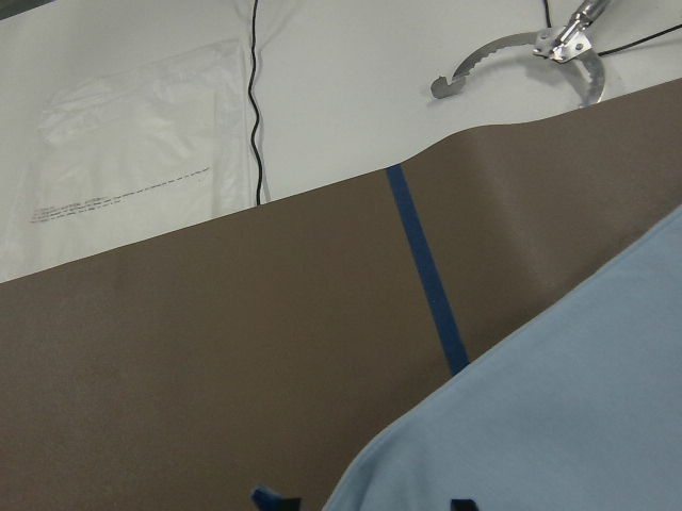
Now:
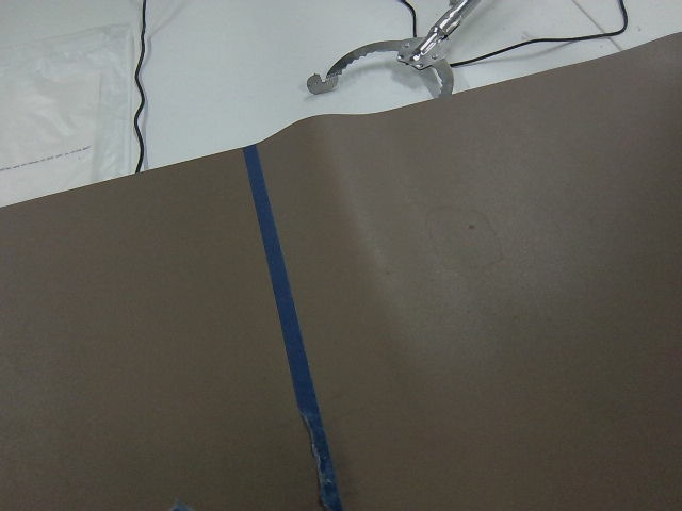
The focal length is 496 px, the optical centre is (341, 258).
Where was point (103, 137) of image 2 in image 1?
[221, 158]
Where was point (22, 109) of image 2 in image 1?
[142, 132]
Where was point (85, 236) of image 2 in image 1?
[224, 273]
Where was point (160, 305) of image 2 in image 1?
[310, 353]
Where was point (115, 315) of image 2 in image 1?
[263, 364]
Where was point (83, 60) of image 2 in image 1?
[197, 79]
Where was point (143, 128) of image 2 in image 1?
[260, 146]
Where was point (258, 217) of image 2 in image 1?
[411, 250]
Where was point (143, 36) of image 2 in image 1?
[253, 50]
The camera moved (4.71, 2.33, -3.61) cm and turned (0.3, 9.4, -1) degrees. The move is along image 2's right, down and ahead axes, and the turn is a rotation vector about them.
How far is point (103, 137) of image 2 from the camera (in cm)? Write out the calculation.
Same point in image 1: (221, 158)
Lens distortion: small
Corrected for the turn = (221, 158) rotated by (-0.3, -9.4, 1) degrees = (133, 152)
Shift in x = 133 - 103 = 30 px
Pixels from centre = 133 - 341 = -208 px
Depth = (focal length * move right - pixels from centre * move ahead) / shift = (496 * 4.71 - (-208) * (-3.61)) / 30 = (2336.16 - 750.88) / 30 = 1585.28 / 30 = 52.8 cm
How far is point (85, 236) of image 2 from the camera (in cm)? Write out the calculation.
Same point in image 1: (224, 273)
Lens distortion: small
Corrected for the turn = (224, 273) rotated by (-0.3, -9.4, 1) degrees = (133, 274)
Shift in x = 133 - 85 = 48 px
Pixels from centre = 133 - 341 = -208 px
Depth = (focal length * move right - pixels from centre * move ahead) / shift = (496 * 4.71 - (-208) * (-3.61)) / 48 = (2336.16 - 750.88) / 48 = 1585.28 / 48 = 33.0 cm
